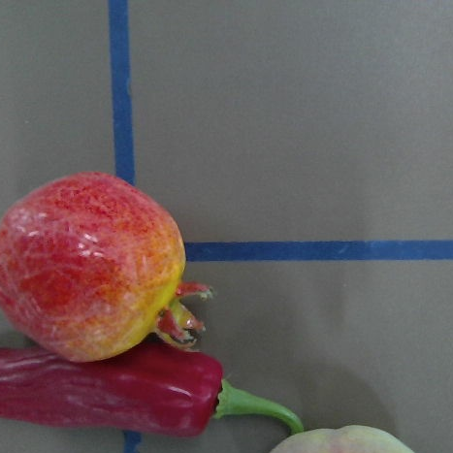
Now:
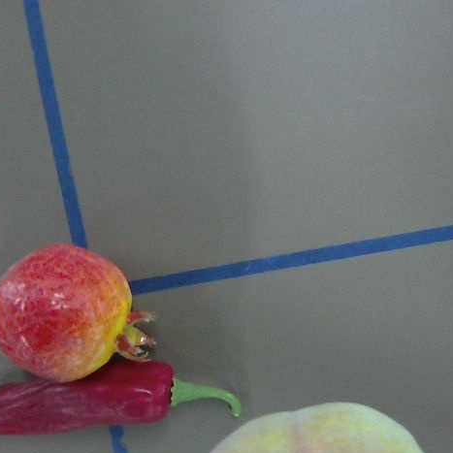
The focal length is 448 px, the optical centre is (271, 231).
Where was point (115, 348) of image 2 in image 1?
[154, 327]
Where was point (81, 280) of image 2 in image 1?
[125, 223]
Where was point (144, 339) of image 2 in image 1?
[191, 320]
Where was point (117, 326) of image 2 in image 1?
[164, 296]
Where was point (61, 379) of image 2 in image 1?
[73, 358]
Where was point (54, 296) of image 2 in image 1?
[84, 237]
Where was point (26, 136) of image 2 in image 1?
[80, 30]
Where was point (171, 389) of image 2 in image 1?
[218, 395]
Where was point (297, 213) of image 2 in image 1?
[420, 187]
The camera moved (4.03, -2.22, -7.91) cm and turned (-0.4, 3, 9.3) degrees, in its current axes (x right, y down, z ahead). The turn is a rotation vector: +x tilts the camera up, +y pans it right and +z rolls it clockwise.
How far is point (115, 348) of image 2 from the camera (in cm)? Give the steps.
Match in image 1: (154, 327)
Lens distortion: small
Corrected for the turn = (154, 327) rotated by (0.4, -3, -9.3) degrees = (146, 345)
Shift in x = 146 - 115 = 31 px
Pixels from centre = 146 - 271 = -125 px
Depth = (focal length · move right - pixels from centre · move ahead) / shift = (448 · 4.03 - (-125) · (-7.91)) / 31 = (1805.44 - 988.75) / 31 = 816.69 / 31 = 26.3 cm
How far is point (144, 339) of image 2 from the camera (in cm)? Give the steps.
Match in image 1: (191, 320)
Lens distortion: small
Corrected for the turn = (191, 320) rotated by (0.4, -3, -9.3) degrees = (182, 331)
Shift in x = 182 - 144 = 38 px
Pixels from centre = 182 - 271 = -89 px
Depth = (focal length · move right - pixels from centre · move ahead) / shift = (448 · 4.03 - (-89) · (-7.91)) / 38 = (1805.44 - 703.99) / 38 = 1101.45 / 38 = 29.0 cm
